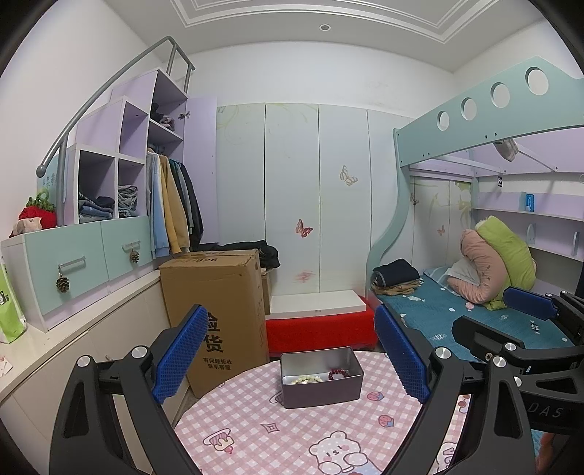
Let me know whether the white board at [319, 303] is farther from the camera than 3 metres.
Nope.
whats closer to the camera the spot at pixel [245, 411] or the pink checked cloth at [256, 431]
The pink checked cloth at [256, 431].
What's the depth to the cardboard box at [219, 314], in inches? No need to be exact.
About 38 inches.
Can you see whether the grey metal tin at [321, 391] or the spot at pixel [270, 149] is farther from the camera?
The spot at pixel [270, 149].
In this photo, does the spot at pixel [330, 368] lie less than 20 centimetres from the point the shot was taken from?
Nope.
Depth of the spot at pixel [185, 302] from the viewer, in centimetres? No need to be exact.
About 94 centimetres.
